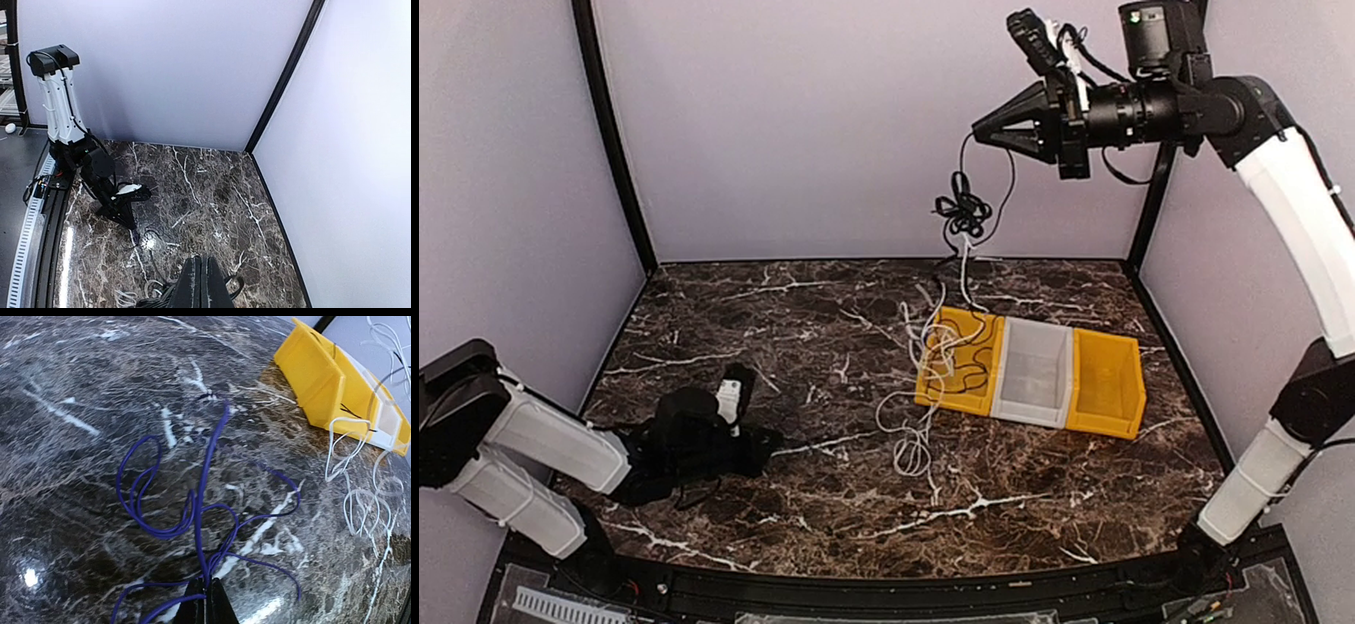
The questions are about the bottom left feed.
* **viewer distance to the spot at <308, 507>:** 185 mm
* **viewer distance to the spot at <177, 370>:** 205 mm
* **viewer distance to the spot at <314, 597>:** 142 mm
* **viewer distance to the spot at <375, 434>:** 259 mm
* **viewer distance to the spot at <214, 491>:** 155 mm
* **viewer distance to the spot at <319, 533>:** 175 mm
